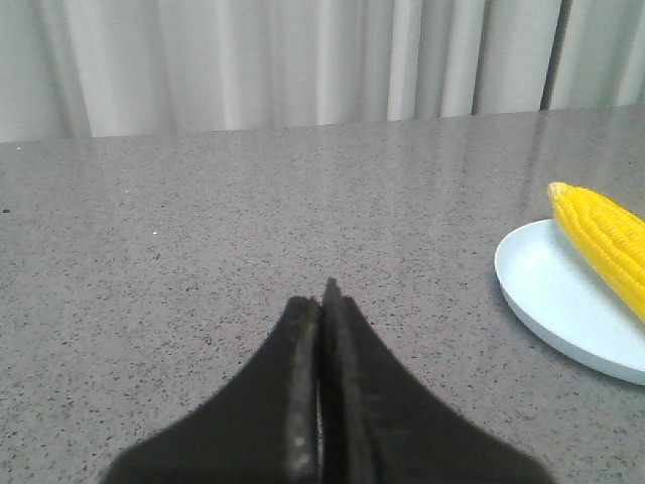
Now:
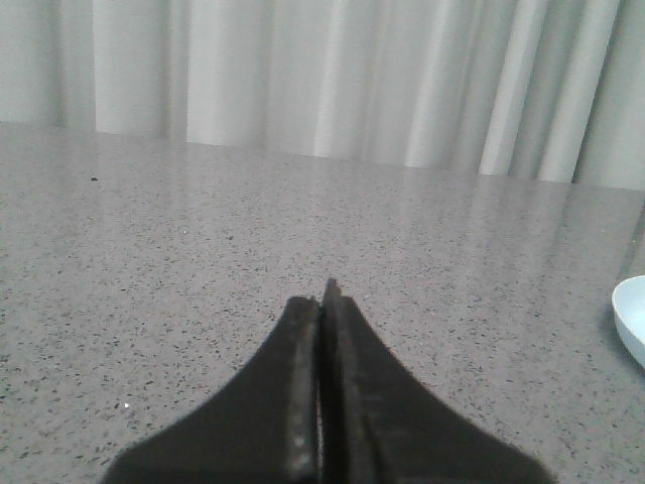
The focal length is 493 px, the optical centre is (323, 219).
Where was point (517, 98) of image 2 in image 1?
[412, 42]
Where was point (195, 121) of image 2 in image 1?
[96, 113]
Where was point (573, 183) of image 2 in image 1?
[473, 114]
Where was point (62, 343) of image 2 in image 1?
[25, 414]
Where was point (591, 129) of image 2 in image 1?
[483, 60]
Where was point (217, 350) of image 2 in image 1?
[166, 388]
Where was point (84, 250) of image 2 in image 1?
[18, 303]
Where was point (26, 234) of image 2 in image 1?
out of view
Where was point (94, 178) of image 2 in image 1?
[6, 208]
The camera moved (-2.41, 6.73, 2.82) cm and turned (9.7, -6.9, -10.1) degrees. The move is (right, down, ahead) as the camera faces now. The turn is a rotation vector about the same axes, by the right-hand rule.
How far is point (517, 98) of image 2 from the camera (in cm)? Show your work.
Match in image 1: (412, 42)
Lens distortion: small
Without the rotation = (412, 42) rotated by (-9.7, 6.9, 10.1) degrees = (492, 150)
Parallax in y = 150 - 98 = 52 px
Pixels from centre = 150 - 219 = -69 px
Depth = (focal length * move down - pixels from centre * move ahead) / parallax = (493 * 6.73 - (-69) * 2.82) / 52 = (3317.89 - (-194.58)) / 52 = 3512.47 / 52 = 67.5 cm
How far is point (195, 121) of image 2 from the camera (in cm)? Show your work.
Match in image 1: (96, 113)
Lens distortion: small
Without the rotation = (96, 113) rotated by (-9.7, 6.9, 10.1) degrees = (182, 170)
Parallax in y = 170 - 121 = 49 px
Pixels from centre = 170 - 219 = -49 px
Depth = (focal length * move down - pixels from centre * move ahead) / parallax = (493 * 6.73 - (-49) * 2.82) / 49 = (3317.89 - (-138.18)) / 49 = 3456.07 / 49 = 70.5 cm
